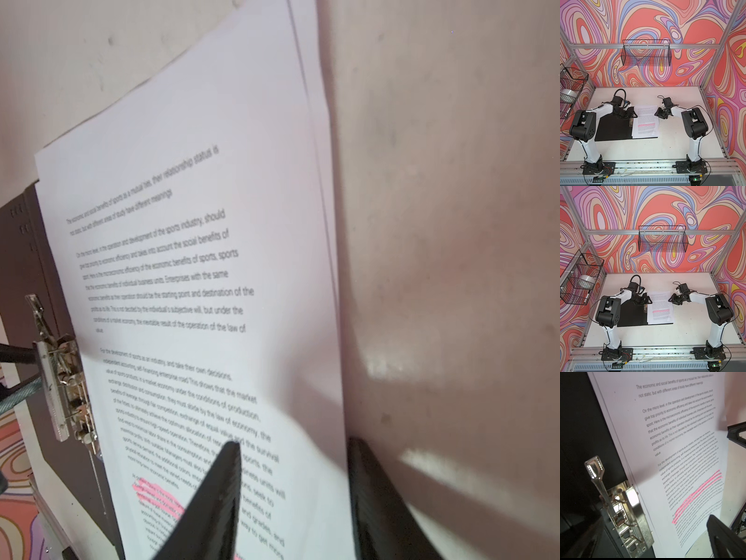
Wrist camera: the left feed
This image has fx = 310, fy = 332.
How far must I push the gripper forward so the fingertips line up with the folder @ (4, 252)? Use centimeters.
24.5
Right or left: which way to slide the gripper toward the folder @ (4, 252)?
left
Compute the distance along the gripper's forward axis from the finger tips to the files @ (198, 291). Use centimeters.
4.9
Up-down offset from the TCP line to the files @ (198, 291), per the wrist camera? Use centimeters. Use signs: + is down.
-2.7
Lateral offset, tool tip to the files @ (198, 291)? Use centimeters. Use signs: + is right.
-3.6
